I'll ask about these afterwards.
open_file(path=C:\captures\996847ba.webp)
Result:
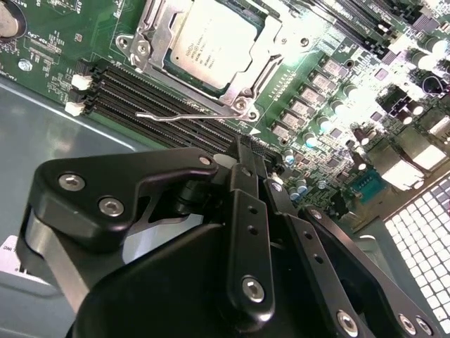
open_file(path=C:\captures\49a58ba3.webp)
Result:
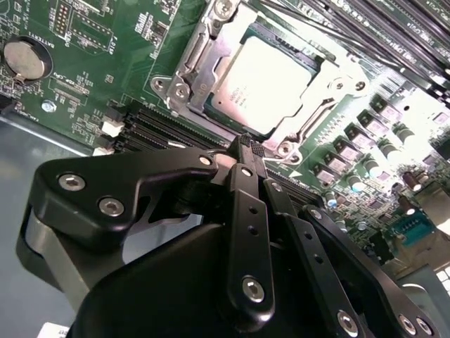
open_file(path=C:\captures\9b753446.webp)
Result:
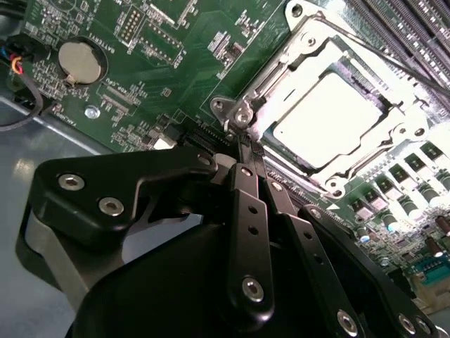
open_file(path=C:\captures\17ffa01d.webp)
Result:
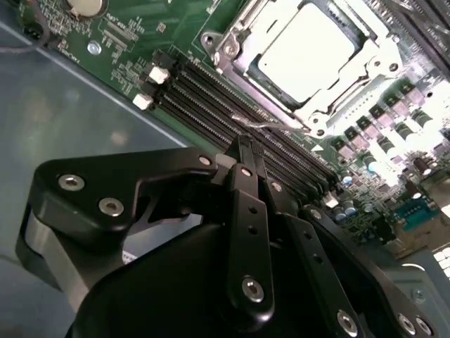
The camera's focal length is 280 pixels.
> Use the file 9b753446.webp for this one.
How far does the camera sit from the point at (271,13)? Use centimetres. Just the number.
12.2
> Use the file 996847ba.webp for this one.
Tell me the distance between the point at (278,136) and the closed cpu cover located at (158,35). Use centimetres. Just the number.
10.0
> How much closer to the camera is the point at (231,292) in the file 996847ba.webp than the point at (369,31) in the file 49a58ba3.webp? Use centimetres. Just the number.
7.0
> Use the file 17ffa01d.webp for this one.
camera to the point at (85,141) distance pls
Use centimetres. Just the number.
19.6
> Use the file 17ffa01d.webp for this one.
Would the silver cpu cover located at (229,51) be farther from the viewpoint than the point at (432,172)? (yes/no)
no
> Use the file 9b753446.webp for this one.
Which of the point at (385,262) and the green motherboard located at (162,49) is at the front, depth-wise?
green motherboard located at (162,49)
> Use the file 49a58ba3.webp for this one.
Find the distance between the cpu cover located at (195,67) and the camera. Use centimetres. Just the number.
14.2
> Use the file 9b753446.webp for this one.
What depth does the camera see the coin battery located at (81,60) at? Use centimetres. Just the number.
13.0
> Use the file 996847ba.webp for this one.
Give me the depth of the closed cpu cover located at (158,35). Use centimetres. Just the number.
16.0
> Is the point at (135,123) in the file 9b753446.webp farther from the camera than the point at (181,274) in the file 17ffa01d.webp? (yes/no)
yes
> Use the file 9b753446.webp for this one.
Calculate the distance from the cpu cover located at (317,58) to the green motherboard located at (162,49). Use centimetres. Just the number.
7.3
